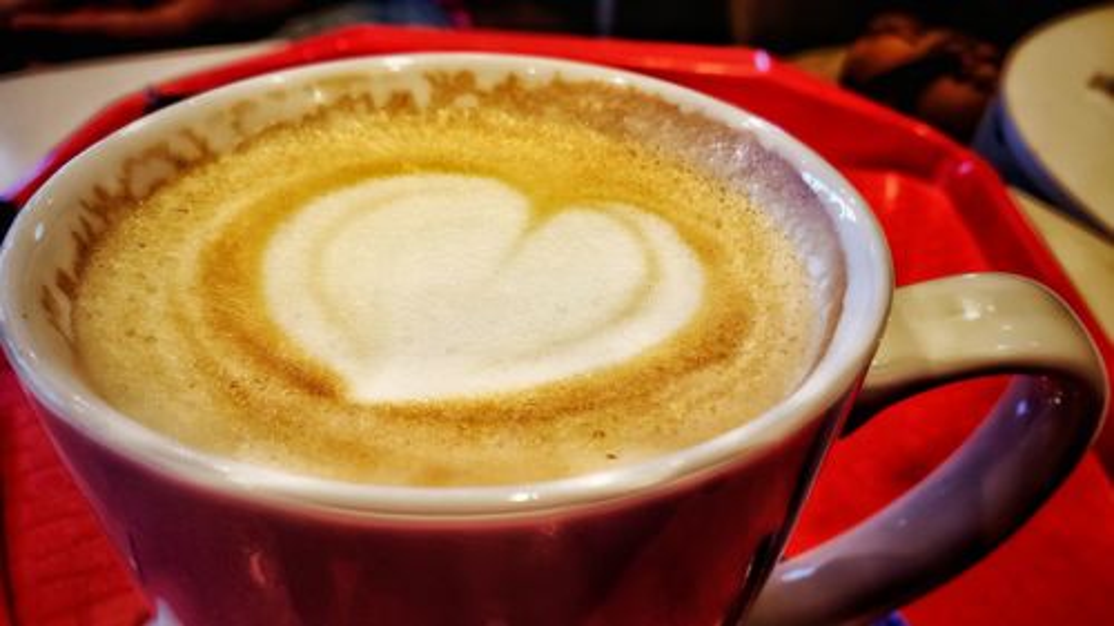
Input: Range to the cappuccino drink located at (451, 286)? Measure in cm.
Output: 18.1 centimetres.
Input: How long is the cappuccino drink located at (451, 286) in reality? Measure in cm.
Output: 8.8 centimetres.
